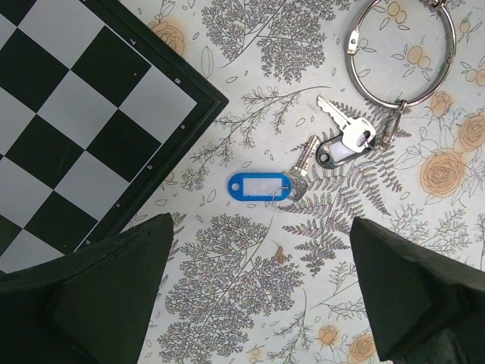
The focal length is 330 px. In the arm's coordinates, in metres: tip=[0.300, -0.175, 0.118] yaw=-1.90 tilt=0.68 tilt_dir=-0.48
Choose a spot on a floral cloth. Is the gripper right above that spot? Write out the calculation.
Floral cloth: at (477, 170)
Where the gripper would land: (245, 183)
Gap right in the picture ≈ 0.196 m
Gap up in the picture ≈ 0.007 m
Picture right, in the arm's axes = (cos(yaw), sin(yaw)) = (cos(-1.90), sin(-1.90)) = (-0.323, -0.946)
Picture up, in the arm's axes = (-sin(yaw), cos(yaw)) = (0.946, -0.323)
Move = gap right · picture right + gap up · picture up = 0.196 · (-0.323, -0.946) + 0.007 · (0.946, -0.323) = (-0.057, -0.188) m
Goal = tip + move = (0.300, -0.175) + (-0.057, -0.188) = (0.243, -0.363) m
Distance to move = √((-0.057)² + (-0.188)²) = 0.196 m
Lined up (within 0.02 m)? 0.196 ≥ 0.02, so no
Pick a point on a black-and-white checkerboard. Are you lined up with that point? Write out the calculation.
Black-and-white checkerboard: at (64, 110)
Where the gripper would land: (245, 183)
Gap right in the picture ≈ -0.115 m
Gap up in the picture ≈ 0.055 m
Picture right, in the arm's axes = (cos(yaw), sin(yaw)) = (cos(-1.90), sin(-1.90)) = (-0.323, -0.946)
Picture up, in the arm's axes = (-sin(yaw), cos(yaw)) = (0.946, -0.323)
Move = gap right · picture right + gap up · picture up = -0.115 · (-0.323, -0.946) + 0.055 · (0.946, -0.323) = (0.089, 0.091) m
Goal = tip + move = (0.300, -0.175) + (0.089, 0.091) = (0.389, -0.084) m
Distance to move = √(0.089² + 0.091²) = 0.127 m
Lined up (within 0.02 m)? 0.127 ≥ 0.02, so no
